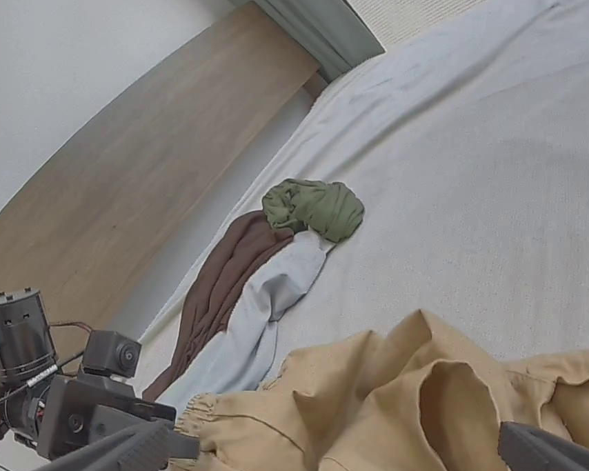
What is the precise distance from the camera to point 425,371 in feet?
0.490

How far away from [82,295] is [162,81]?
67.0 cm

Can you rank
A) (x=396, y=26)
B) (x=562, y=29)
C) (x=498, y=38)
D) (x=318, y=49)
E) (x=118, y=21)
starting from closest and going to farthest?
(x=562, y=29), (x=498, y=38), (x=118, y=21), (x=396, y=26), (x=318, y=49)

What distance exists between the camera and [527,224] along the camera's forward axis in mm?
276

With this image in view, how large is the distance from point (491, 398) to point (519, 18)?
78.0 centimetres

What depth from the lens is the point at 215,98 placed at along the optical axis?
1.126 meters

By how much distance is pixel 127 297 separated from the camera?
35.50 inches

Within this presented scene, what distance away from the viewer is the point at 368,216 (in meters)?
0.497

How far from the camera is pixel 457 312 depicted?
0.277 meters

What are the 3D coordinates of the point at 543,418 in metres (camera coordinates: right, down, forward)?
(0.121, 0.090, 0.137)

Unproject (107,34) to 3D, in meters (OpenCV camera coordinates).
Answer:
(-0.620, -0.655, 1.024)

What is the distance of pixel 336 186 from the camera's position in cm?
55.9

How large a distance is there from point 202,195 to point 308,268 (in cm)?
65.8

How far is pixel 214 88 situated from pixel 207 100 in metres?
0.053

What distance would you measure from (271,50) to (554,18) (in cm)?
100.6

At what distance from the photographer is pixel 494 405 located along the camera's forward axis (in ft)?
0.410

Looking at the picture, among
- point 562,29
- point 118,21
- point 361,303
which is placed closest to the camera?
point 361,303

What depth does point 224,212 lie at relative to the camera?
1126mm

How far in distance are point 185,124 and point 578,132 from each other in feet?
3.346

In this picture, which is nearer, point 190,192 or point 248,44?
point 190,192

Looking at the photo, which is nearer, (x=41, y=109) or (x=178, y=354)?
(x=178, y=354)

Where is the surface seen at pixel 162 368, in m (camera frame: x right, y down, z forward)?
(-0.255, 0.250, 0.641)

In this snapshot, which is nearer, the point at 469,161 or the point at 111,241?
the point at 469,161
